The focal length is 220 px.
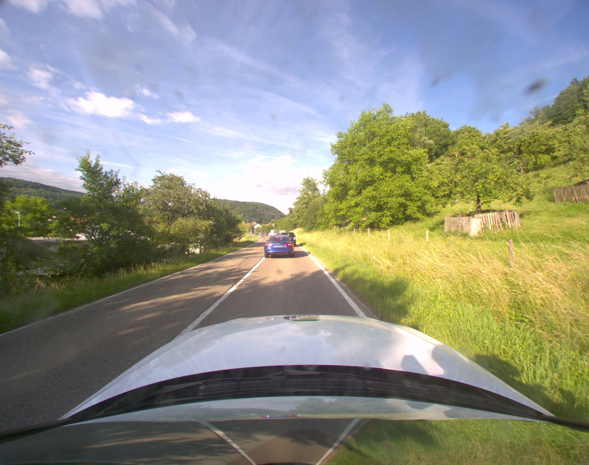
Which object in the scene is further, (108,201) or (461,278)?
(108,201)

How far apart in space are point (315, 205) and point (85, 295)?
43953 mm

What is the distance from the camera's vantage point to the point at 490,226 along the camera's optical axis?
10562 mm

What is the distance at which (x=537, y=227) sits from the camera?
8.60 metres

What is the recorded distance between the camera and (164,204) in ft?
57.6

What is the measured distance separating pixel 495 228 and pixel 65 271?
17.9m

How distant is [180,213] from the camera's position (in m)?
19.0

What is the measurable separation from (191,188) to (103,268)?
1273cm

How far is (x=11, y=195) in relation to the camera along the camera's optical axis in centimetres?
956

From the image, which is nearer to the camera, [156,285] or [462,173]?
[156,285]

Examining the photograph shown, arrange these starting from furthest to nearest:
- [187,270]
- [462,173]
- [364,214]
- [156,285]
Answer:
[364,214] > [462,173] > [187,270] > [156,285]

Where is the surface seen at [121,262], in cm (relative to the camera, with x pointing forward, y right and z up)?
(909, -729, -128)

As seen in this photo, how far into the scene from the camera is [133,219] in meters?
9.95

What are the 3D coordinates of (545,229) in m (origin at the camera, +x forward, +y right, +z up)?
(8.14, 9.13, 0.06)

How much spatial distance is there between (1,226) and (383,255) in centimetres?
1489

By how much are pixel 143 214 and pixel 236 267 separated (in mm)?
4822

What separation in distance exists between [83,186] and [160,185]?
11.9m

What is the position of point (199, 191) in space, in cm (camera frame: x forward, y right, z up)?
(2030, -911, 359)

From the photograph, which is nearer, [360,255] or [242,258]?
[360,255]

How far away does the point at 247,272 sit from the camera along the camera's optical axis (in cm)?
860

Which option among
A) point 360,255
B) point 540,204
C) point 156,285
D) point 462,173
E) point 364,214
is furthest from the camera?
point 364,214

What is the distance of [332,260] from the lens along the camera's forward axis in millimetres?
10917

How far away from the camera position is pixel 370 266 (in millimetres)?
8542
